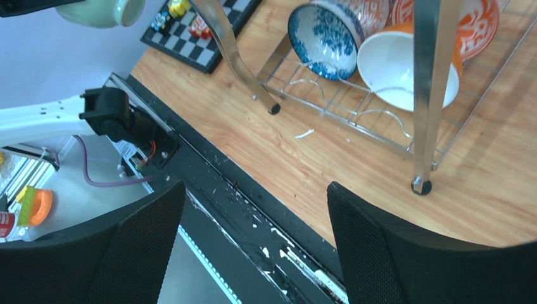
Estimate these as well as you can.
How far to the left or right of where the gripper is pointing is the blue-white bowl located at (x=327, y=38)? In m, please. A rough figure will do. 0.10 m to the right, more or less.
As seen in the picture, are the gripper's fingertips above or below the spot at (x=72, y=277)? The gripper's fingertips appear above the spot at (x=72, y=277) in the picture.
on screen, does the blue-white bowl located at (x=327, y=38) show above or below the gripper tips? The blue-white bowl located at (x=327, y=38) appears above the gripper tips in the picture.
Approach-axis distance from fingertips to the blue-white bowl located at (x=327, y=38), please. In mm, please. The blue-white bowl located at (x=327, y=38) is 317 mm ahead.
